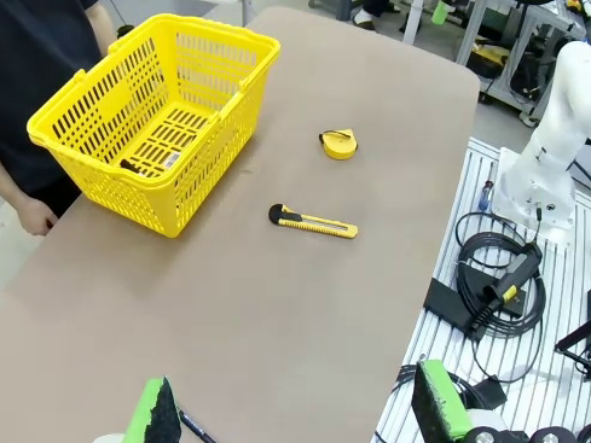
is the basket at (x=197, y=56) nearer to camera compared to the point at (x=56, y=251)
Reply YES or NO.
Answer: NO.
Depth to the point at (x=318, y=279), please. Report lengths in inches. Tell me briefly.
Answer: The range from the camera to the point at (x=318, y=279) is 25.7 inches.
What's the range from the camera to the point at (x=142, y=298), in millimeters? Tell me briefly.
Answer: The camera is separated from the point at (x=142, y=298) by 610 millimeters.
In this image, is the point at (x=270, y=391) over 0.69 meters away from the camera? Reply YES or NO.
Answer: NO.
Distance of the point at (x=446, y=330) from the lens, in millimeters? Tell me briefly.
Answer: The estimated depth of the point at (x=446, y=330) from the camera is 776 millimeters.
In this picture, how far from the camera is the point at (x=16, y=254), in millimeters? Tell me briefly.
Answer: Relative to the camera, the point at (x=16, y=254) sits at a depth of 1569 millimeters.
